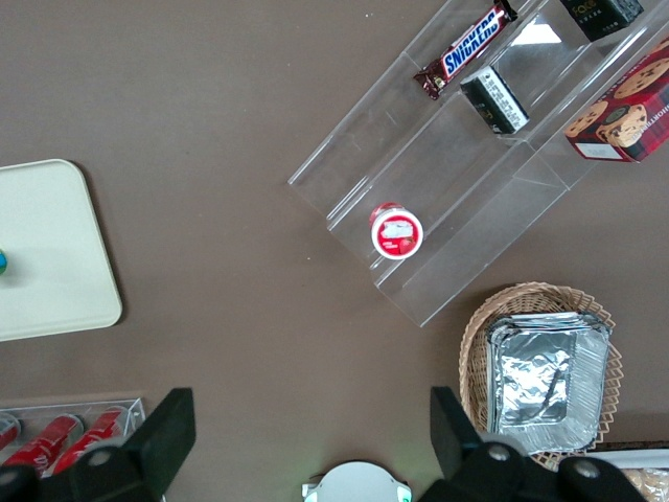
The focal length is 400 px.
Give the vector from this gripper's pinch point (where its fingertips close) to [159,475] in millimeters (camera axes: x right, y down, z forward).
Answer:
(-41, 10, -42)

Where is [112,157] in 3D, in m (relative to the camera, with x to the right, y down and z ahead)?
(-0.332, -0.138, 0.585)

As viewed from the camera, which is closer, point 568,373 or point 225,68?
point 225,68

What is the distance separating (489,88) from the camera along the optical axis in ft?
1.388

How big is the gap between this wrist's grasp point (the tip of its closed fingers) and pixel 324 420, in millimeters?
588

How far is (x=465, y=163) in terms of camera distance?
0.510 metres

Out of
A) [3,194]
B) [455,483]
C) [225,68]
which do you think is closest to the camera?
[455,483]

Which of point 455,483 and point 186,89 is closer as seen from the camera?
point 455,483

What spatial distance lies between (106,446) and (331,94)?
1.755ft

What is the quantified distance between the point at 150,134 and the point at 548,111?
0.526 meters

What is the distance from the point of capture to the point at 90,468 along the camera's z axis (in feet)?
0.301

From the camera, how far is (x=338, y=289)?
2.075 feet

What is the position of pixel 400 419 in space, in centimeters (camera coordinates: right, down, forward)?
(10.6, 28.9, 69.0)

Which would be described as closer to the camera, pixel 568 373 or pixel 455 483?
pixel 455 483

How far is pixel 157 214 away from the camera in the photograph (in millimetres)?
606

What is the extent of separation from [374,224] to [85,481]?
366mm

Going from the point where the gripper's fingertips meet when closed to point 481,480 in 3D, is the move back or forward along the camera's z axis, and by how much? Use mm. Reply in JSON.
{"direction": "back", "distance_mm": 70}

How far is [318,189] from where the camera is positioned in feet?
1.951

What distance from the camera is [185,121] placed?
0.572 meters

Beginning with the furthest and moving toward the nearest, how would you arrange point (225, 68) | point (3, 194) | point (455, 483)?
point (3, 194) > point (225, 68) > point (455, 483)

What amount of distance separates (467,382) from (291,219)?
1.208 ft

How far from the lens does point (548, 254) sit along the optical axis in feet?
2.017

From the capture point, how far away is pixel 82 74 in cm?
55.7

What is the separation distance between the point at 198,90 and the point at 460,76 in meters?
0.358

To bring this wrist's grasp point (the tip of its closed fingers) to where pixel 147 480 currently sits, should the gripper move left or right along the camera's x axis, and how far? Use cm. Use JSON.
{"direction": "left", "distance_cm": 4.1}

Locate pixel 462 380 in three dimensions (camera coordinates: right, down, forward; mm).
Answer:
(188, 196, 611)

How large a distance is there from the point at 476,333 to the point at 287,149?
387 millimetres
